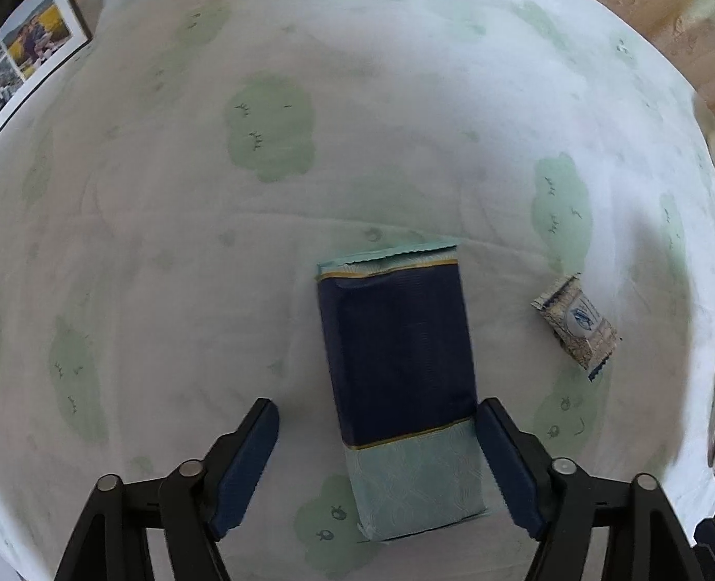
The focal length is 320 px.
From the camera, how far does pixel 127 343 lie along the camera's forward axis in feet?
0.386

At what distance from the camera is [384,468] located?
0.101 meters

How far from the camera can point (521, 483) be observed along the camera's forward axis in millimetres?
65

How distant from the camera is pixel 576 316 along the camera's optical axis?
116 mm

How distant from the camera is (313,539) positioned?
0.365 ft

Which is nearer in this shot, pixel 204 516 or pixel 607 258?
pixel 204 516

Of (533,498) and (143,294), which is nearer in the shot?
(533,498)

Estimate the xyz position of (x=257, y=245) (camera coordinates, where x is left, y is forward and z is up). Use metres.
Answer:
(0.041, 0.126, 0.019)

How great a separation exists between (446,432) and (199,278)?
0.116m

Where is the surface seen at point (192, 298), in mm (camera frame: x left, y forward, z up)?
(70, 122, -2)

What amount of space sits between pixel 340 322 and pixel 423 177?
75mm

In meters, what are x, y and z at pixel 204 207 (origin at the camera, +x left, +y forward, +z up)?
(0.068, 0.127, 0.038)

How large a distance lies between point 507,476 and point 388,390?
4.9 cm

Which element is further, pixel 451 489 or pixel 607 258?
pixel 607 258

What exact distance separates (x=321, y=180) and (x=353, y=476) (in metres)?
0.119

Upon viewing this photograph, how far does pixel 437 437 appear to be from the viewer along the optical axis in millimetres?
104

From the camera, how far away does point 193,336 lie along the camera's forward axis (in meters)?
0.120

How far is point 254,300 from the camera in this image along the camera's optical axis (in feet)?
0.404

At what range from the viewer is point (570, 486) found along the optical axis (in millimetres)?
54

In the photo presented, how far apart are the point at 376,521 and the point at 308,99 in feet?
0.614

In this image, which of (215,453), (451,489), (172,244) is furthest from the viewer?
(172,244)

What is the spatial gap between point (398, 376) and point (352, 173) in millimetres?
86

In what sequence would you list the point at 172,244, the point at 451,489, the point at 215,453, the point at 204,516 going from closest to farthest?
the point at 204,516 < the point at 215,453 < the point at 451,489 < the point at 172,244
